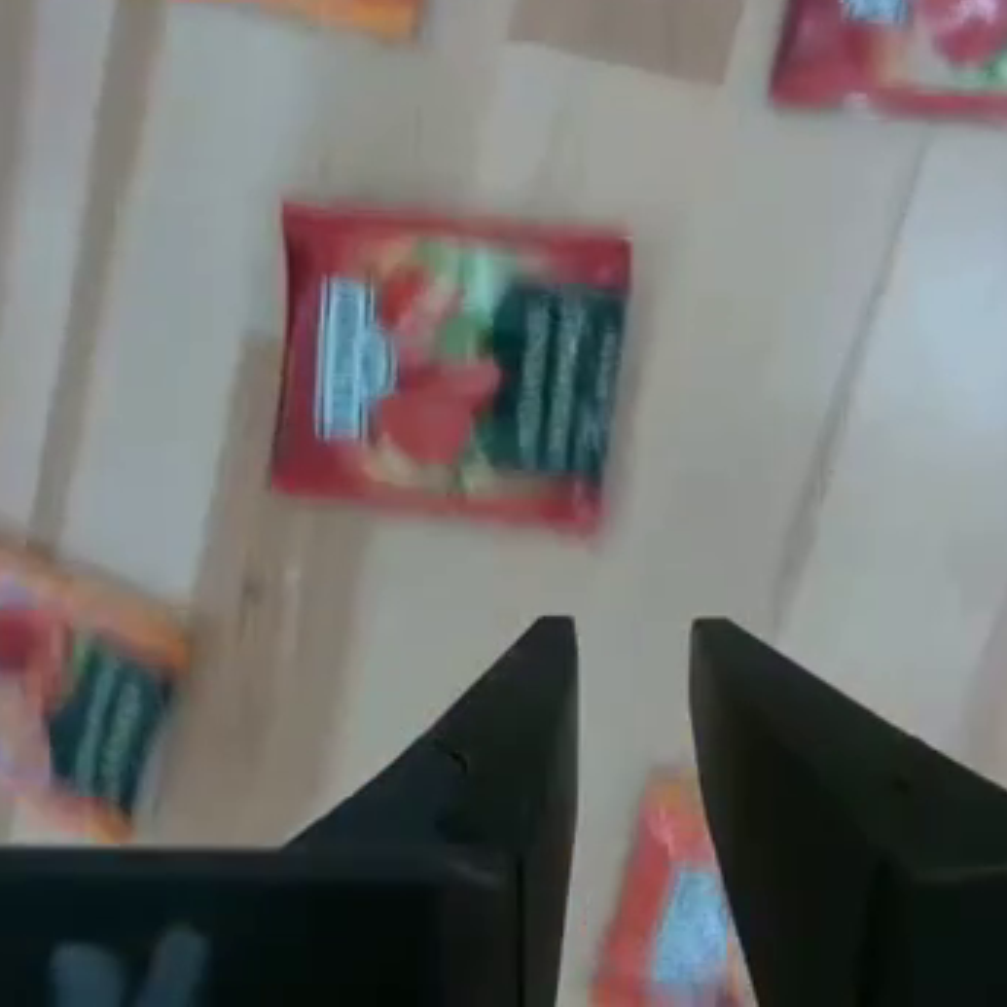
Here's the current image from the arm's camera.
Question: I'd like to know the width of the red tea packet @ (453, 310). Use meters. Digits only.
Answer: 0.07

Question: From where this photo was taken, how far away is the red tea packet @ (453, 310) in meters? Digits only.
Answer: 0.20

